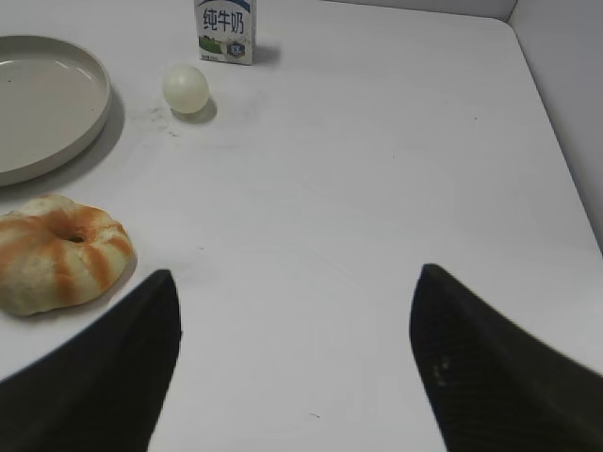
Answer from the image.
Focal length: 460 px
For alignment with the croissant, what lateral step should the arm take?
left by 0.169 metres
If the end effector travels 0.3 metres straight along where it's pointed, does it stop short of the croissant? Write 1 for yes and 0 for no.
0
